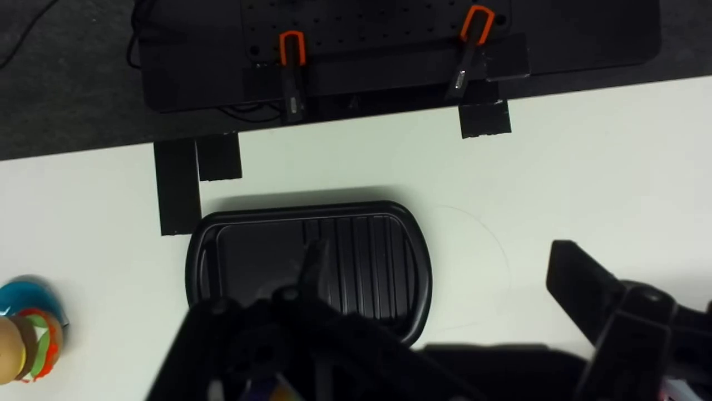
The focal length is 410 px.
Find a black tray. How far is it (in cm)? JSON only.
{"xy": [248, 244], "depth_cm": 45.5}
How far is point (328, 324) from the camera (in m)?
0.10
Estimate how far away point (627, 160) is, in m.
0.41
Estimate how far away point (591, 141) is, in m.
0.42
